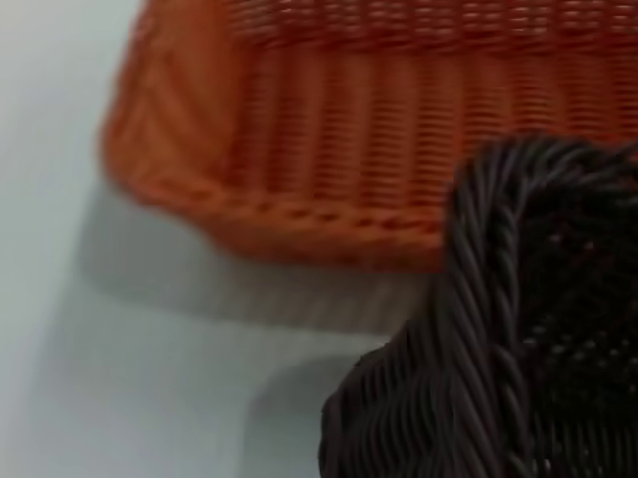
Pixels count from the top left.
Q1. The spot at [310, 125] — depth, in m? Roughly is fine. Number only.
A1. 0.55

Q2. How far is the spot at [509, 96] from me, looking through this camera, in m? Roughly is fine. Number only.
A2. 0.56

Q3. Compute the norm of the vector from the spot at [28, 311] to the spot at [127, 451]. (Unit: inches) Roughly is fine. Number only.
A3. 4

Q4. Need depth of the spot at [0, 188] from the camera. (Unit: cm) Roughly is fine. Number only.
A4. 54

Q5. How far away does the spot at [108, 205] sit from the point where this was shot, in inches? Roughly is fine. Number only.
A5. 20

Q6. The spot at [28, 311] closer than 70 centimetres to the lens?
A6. yes

